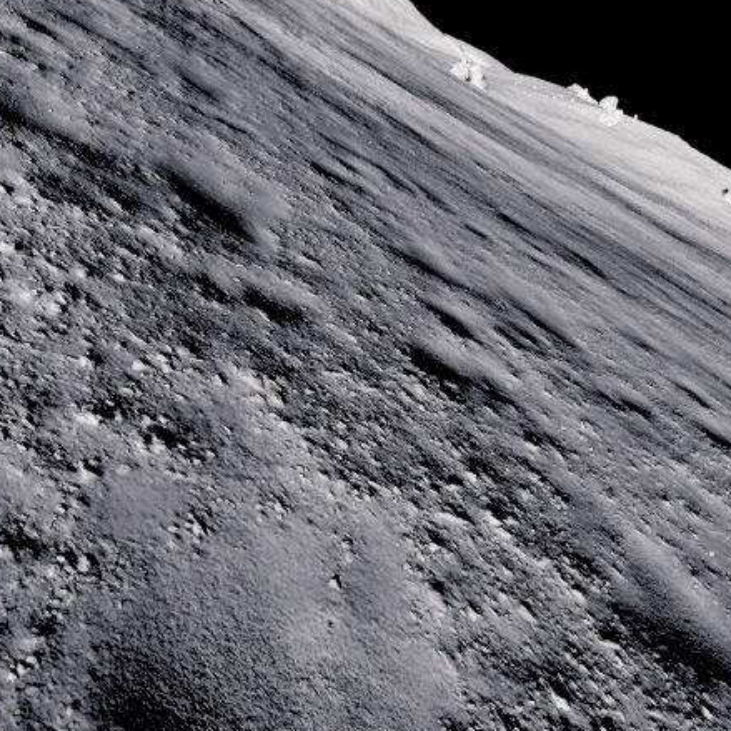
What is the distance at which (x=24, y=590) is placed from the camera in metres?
1.64

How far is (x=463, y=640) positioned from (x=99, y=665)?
4.49 feet

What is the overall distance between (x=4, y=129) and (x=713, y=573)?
5.84 m

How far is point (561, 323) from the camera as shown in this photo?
266 inches

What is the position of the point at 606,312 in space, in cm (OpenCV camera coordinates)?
(390, -89, 845)

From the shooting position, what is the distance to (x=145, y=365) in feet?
8.48

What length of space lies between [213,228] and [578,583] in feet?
11.2

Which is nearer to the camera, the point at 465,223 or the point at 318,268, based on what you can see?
the point at 318,268

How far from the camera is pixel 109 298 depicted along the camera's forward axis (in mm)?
2833

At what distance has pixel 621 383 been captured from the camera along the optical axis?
19.8ft

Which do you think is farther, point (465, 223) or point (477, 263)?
point (465, 223)

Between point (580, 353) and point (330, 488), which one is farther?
point (580, 353)

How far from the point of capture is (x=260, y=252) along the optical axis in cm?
417

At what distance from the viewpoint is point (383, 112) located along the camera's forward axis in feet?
49.8

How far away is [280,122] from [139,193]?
15.9 feet

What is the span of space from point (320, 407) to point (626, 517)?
7.69 feet

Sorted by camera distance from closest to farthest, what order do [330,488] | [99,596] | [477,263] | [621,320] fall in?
[99,596] → [330,488] → [477,263] → [621,320]

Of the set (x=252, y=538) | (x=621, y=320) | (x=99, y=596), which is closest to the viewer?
(x=99, y=596)

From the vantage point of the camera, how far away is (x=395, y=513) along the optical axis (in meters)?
2.65

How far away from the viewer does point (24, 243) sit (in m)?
2.84

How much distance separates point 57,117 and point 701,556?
5.99 meters

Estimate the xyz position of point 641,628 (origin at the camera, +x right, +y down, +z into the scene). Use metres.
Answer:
(1.46, 1.37, 2.90)

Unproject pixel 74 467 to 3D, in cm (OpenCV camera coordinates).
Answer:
(-106, 36, 201)
